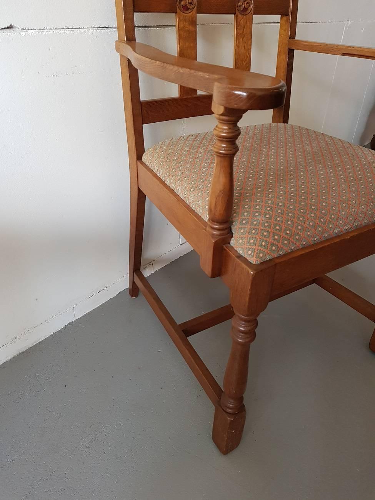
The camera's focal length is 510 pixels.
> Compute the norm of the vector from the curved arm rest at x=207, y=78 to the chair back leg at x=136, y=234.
Roughly 0.69 m
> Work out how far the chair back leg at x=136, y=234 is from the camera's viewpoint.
Roughly 1.48 m
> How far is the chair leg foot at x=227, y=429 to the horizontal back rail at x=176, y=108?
Roughly 0.80 m
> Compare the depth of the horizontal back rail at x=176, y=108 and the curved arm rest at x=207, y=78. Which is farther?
The horizontal back rail
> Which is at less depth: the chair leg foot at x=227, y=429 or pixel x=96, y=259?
The chair leg foot at x=227, y=429
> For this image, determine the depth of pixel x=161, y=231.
Roughly 1.75 m
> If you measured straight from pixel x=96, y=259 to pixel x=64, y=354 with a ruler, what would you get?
Roughly 0.30 m
